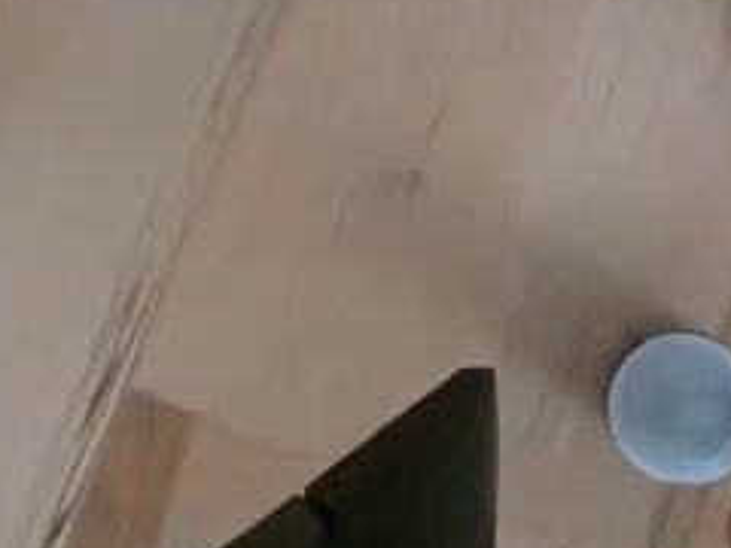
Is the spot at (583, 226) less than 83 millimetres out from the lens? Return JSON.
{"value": false}
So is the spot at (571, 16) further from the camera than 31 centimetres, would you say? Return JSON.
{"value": false}
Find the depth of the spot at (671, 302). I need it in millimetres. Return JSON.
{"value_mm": 143}
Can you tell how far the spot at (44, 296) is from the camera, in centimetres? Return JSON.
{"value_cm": 16.4}
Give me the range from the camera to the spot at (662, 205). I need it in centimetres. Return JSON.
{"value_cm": 14.4}
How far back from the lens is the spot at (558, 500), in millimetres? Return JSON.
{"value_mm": 147}
